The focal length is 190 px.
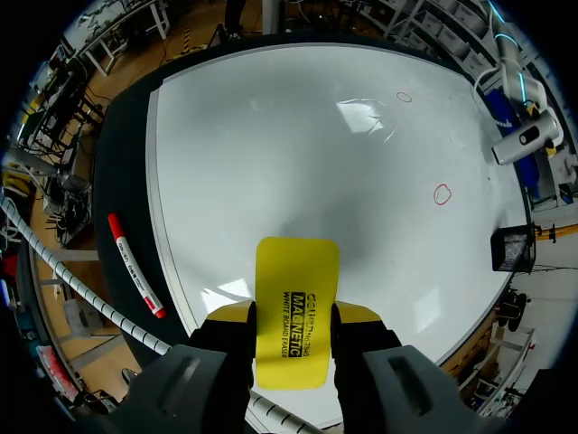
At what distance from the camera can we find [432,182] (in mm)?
205

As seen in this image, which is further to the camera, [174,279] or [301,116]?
[301,116]

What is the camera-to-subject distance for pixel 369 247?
0.18m

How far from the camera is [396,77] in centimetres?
23.0

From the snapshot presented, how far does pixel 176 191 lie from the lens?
0.573 feet

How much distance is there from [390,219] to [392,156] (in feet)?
0.26

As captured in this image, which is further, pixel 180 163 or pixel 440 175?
pixel 440 175

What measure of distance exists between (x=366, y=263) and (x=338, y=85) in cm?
23.4

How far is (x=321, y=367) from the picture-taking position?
9.1 cm

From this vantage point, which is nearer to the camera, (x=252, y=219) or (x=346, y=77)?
(x=252, y=219)

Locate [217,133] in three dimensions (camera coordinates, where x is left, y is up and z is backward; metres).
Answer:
(0.087, 0.099, -0.186)

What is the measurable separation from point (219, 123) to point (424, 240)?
11.07 inches

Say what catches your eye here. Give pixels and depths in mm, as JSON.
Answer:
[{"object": "yellow eraser", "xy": [297, 271], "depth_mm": 100}]

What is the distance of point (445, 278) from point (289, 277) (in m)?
0.23

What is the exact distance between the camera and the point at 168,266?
164mm

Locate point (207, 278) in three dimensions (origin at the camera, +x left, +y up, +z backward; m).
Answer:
(0.085, -0.055, -0.167)

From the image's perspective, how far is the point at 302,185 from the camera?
0.19m

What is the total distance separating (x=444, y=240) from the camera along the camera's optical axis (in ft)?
0.64
